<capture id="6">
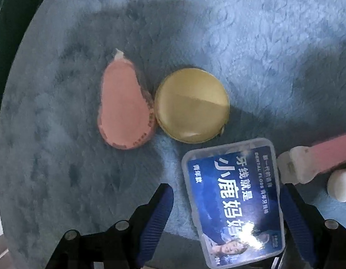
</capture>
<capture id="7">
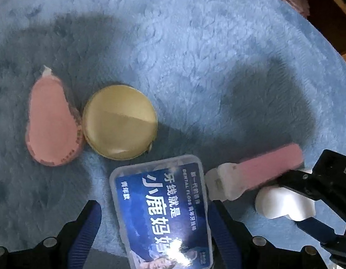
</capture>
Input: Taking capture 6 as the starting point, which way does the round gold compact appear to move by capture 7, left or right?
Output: Left.
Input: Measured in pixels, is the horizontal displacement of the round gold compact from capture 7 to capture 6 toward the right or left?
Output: Right.
